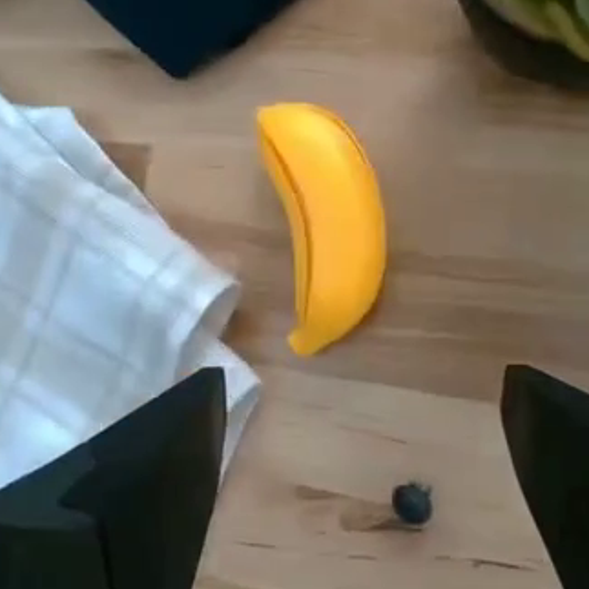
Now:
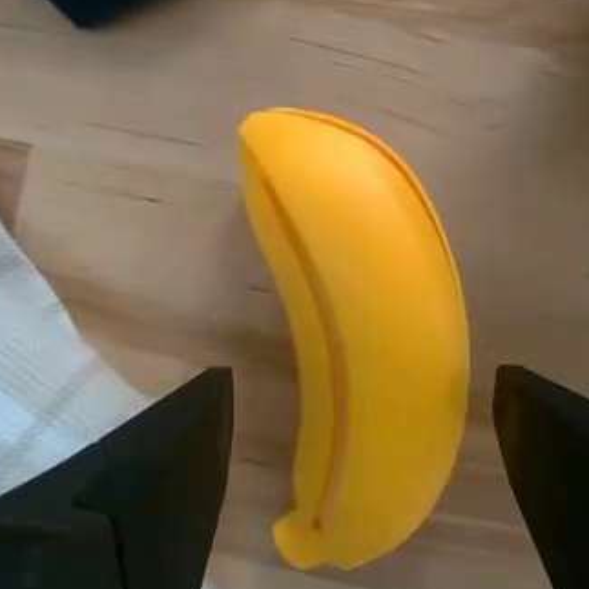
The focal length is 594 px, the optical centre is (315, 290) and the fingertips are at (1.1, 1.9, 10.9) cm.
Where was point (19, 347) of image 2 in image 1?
[150, 234]
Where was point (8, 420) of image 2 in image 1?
[146, 267]
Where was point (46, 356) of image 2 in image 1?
[162, 239]
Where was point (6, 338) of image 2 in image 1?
[144, 228]
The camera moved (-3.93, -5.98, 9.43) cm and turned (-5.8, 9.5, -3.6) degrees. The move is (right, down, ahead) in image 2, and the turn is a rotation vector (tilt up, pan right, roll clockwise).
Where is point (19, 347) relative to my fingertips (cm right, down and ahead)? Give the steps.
Same point in image 1: (150, 234)
Lens distortion: small
Corrected for the turn = (150, 234) rotated by (5.8, -9.5, 3.6) degrees = (40, 152)
Parallax in y = 152 - 347 = -195 px
Pixels from centre = 152 - 290 = -138 px
Depth = (focal length * move down - pixels from centre * move ahead) / parallax = (594 * (-5.98) - (-138) * 9.43) / (-195) = (-3552.12 - (-1301.34)) / (-195) = -2250.78 / (-195) = 11.5 cm
Right of the camera = (x - centre x) * depth / focal length = (19 - 315) * 11.5 / 594 = -5.7 cm
Down from the camera = (y - centre y) * depth / focal length = (347 - 290) * 11.5 / 594 = 1.1 cm
Offset = (right, down, depth) - fingertips = (-5.7, 1.1, 11.5) - (1.1, 1.9, 10.9) = (-6.8, -0.8, 0.6) cm
If I closed now, would that point be between the fingertips? no
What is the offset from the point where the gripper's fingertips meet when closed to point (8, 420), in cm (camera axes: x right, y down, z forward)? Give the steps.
Same point in image 1: (146, 267)
Lens distortion: small
Corrected for the turn = (146, 267) rotated by (5.8, -9.5, 3.6) degrees = (35, 188)
Parallax in y = 188 - 420 = -232 px
Pixels from centre = 188 - 290 = -102 px
Depth = (focal length * move down - pixels from centre * move ahead) / parallax = (594 * (-5.98) - (-102) * 9.43) / (-232) = (-3552.12 - (-961.86)) / (-232) = -2590.26 / (-232) = 11.2 cm
Right of the camera = (x - centre x) * depth / focal length = (8 - 315) * 11.2 / 594 = -5.8 cm
Down from the camera = (y - centre y) * depth / focal length = (420 - 290) * 11.2 / 594 = 2.5 cm
Offset = (right, down, depth) - fingertips = (-5.8, 2.5, 11.2) - (1.1, 1.9, 10.9) = (-6.9, 0.6, 0.3) cm
If I closed now, would that point be between the fingertips? no
